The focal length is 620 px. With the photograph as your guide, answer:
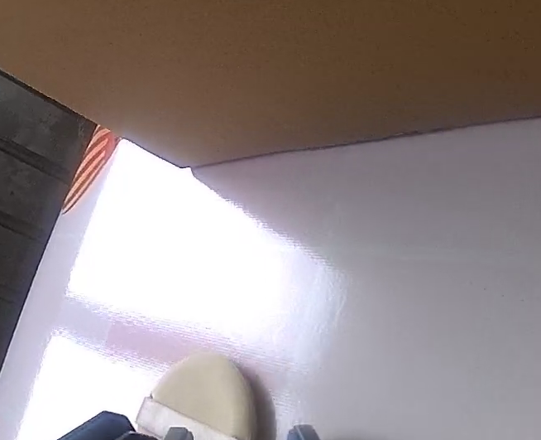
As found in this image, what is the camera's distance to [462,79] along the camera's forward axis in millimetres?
171

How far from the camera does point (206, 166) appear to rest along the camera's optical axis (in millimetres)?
281

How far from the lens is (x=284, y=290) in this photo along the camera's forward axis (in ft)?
0.729

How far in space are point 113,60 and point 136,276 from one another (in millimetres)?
117

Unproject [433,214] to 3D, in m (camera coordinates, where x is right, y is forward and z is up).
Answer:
(0.052, 0.193, 0.003)

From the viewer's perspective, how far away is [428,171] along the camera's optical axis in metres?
0.201

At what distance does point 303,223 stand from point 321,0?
3.71 inches

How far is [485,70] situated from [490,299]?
65 millimetres

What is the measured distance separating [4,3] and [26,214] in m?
1.366

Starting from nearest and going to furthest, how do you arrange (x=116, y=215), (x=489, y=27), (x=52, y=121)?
(x=489, y=27), (x=116, y=215), (x=52, y=121)

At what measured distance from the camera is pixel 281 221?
0.777 feet

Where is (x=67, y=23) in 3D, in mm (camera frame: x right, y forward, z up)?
(-64, 187, 65)

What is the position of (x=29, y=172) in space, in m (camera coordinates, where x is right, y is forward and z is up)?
(-0.585, 1.439, 0.129)

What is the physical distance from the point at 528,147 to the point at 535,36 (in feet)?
0.146

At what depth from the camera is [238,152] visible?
25.7cm

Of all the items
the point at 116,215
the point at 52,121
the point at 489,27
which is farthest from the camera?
the point at 52,121

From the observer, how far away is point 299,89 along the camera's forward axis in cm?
20.0

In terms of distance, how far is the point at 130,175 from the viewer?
1.076ft

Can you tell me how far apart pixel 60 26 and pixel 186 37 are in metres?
0.043

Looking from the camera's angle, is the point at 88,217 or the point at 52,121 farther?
the point at 52,121

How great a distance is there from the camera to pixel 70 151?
150.8cm

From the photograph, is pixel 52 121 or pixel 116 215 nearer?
pixel 116 215

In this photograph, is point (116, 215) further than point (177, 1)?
Yes
